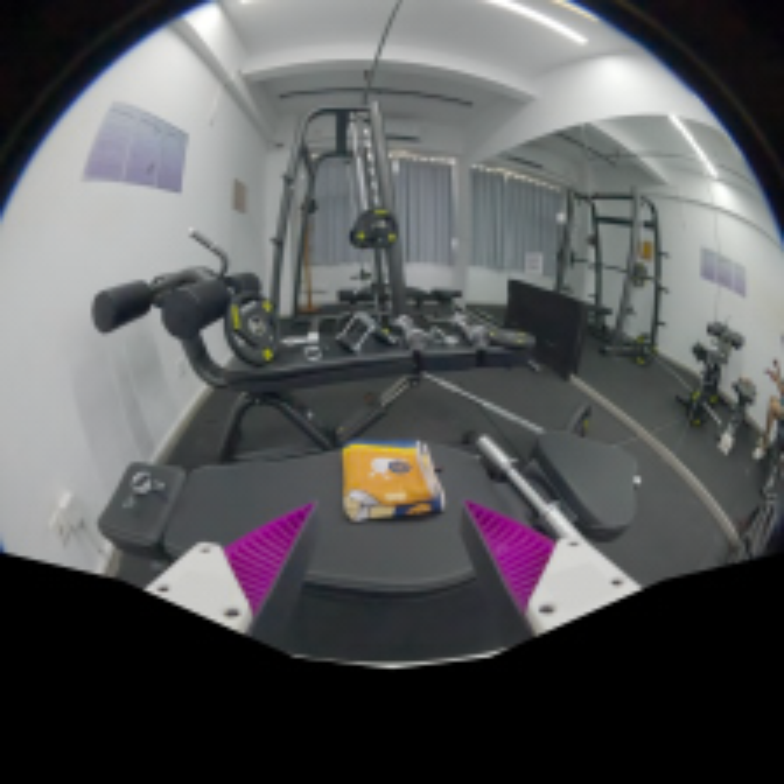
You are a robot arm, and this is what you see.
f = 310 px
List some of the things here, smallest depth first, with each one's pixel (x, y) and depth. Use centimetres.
1. black weight bench: [397, 589], 38.9 cm
2. black weight plate: [250, 320], 94.4 cm
3. wall poster: [533, 260], 271.6 cm
4. gray curtain: [334, 218], 419.9 cm
5. gray curtain: [425, 194], 420.8 cm
6. gray curtain: [512, 218], 453.4 cm

